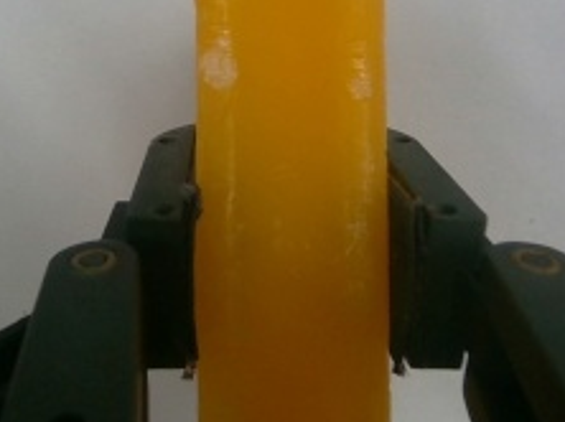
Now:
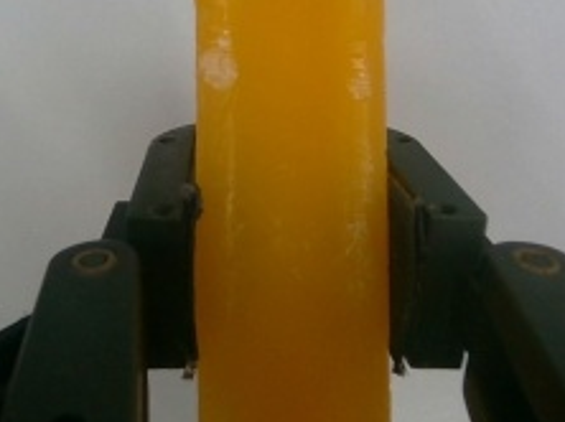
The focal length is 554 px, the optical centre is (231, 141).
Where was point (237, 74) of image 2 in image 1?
moved
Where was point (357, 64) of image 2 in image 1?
moved
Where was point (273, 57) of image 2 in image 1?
moved
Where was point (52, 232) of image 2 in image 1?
[150, 119]
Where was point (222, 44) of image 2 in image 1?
moved
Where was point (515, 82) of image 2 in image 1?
out of view
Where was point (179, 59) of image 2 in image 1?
out of view
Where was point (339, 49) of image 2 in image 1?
moved
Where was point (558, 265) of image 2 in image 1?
on the gripper
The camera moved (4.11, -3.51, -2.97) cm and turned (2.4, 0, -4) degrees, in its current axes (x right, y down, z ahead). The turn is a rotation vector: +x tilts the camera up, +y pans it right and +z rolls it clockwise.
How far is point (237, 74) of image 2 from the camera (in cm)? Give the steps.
Match in image 1: it moved, so can't triangulate
Depth by eye ~ 8.3 cm
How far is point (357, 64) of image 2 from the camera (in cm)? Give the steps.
Match in image 1: it moved, so can't triangulate
Depth by eye ~ 8.2 cm
